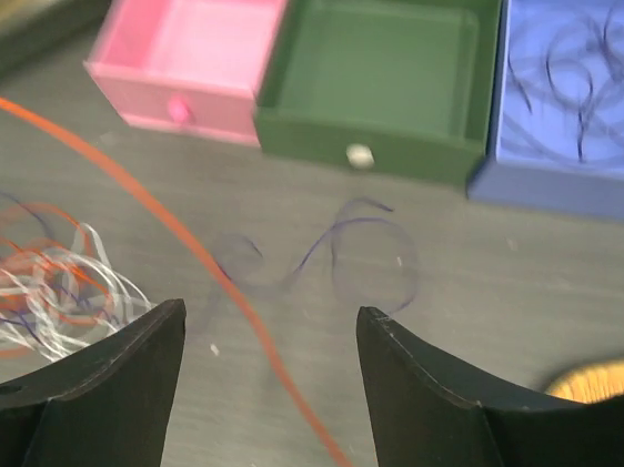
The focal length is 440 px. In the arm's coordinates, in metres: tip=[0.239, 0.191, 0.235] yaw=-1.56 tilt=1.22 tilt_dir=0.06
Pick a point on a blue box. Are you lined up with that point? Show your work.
Blue box: pixel (560, 128)
Spot straight below the gripper: (311, 377)
Offset right in the image ≈ 0.228 m
Offset up in the image ≈ 0.214 m
Image right, in the arm's axes = (cos(yaw), sin(yaw)) = (cos(-1.56), sin(-1.56)) = (0.011, -1.000)
Image up, in the arm's axes = (-sin(yaw), cos(yaw)) = (1.000, 0.011)
Move = offset right × image right + offset up × image up = 0.228 × (0.011, -1.000) + 0.214 × (1.000, 0.011) = (0.217, -0.226) m
Target = tip + move = (0.239, 0.191) + (0.217, -0.226) = (0.456, -0.035) m
Distance to move = √(0.217² + (-0.226)²) = 0.313 m
Lined up (within 0.02 m)? 0.313 ≥ 0.02, so no
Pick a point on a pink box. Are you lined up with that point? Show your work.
Pink box: pixel (178, 66)
Spot straight below the gripper: (311, 377)
Offset right in the image ≈ -0.129 m
Offset up in the image ≈ 0.312 m
Image right, in the arm's axes = (cos(yaw), sin(yaw)) = (cos(-1.56), sin(-1.56)) = (0.011, -1.000)
Image up, in the arm's axes = (-sin(yaw), cos(yaw)) = (1.000, 0.011)
Move = offset right × image right + offset up × image up = -0.129 × (0.011, -1.000) + 0.312 × (1.000, 0.011) = (0.311, 0.132) m
Target = tip + move = (0.239, 0.191) + (0.311, 0.132) = (0.550, 0.323) m
Distance to move = √(0.311² + 0.132²) = 0.338 m
Lined up (within 0.02 m)? 0.338 ≥ 0.02, so no
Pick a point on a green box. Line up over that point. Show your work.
Green box: pixel (388, 77)
Spot straight below the gripper: (311, 377)
Offset right in the image ≈ 0.083 m
Offset up in the image ≈ 0.283 m
Image right, in the arm's axes = (cos(yaw), sin(yaw)) = (cos(-1.56), sin(-1.56)) = (0.011, -1.000)
Image up, in the arm's axes = (-sin(yaw), cos(yaw)) = (1.000, 0.011)
Move = offset right × image right + offset up × image up = 0.083 × (0.011, -1.000) + 0.283 × (1.000, 0.011) = (0.284, -0.080) m
Target = tip + move = (0.239, 0.191) + (0.284, -0.080) = (0.523, 0.111) m
Distance to move = √(0.284² + (-0.080)²) = 0.295 m
Already lined up (within 0.02 m)? 0.295 ≥ 0.02, so no
